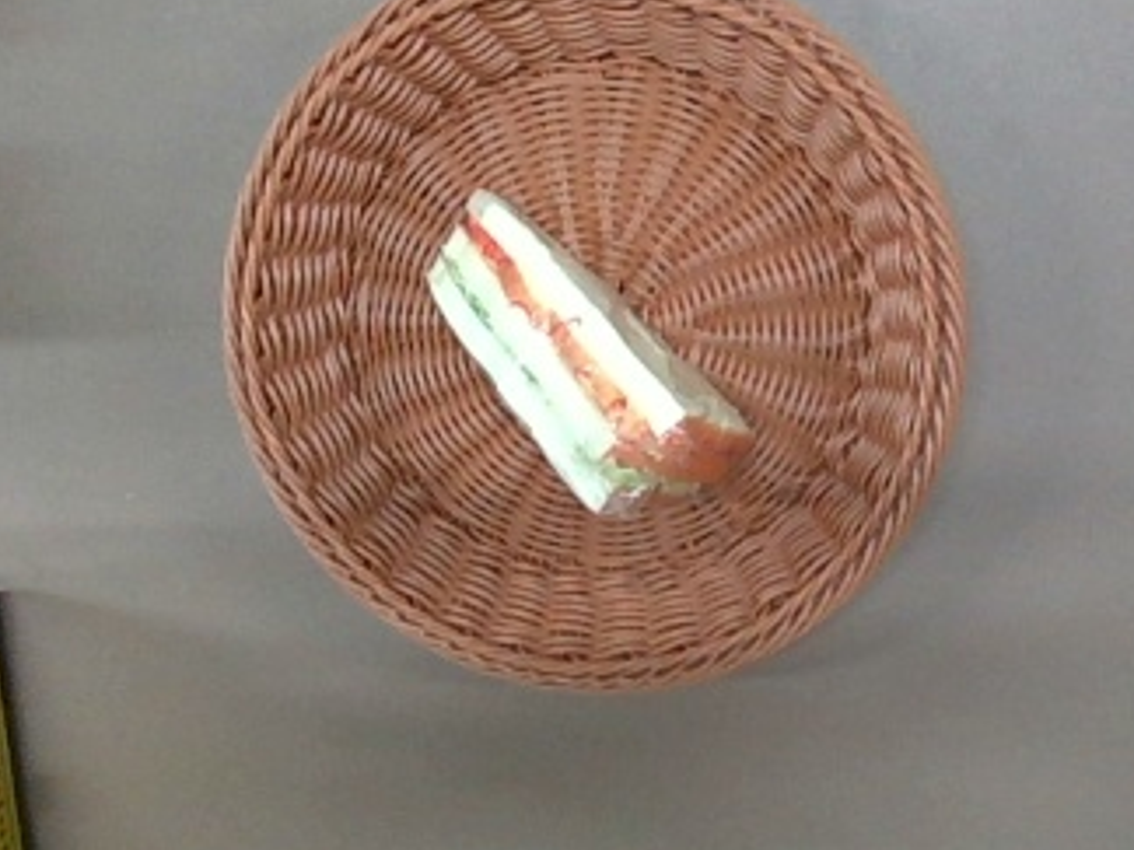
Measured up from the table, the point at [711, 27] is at 41 millimetres.
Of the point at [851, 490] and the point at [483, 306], the point at [483, 306] is higher.
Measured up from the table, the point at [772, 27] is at 53 millimetres.
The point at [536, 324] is 81 millimetres above the table.
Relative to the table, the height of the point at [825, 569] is 50 millimetres.
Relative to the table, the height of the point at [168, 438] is 0 millimetres.
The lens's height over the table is 586 millimetres.
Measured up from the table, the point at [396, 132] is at 18 millimetres.
